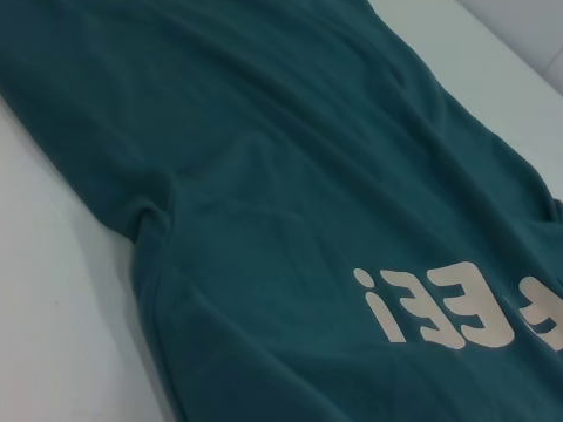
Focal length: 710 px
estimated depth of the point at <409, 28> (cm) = 84.7
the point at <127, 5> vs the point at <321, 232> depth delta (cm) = 9.4
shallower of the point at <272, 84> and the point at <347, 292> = point at <347, 292>
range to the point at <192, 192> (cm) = 33.2
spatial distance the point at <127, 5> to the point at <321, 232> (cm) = 21.7
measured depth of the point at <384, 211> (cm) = 43.7
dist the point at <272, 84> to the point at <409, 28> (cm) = 41.1
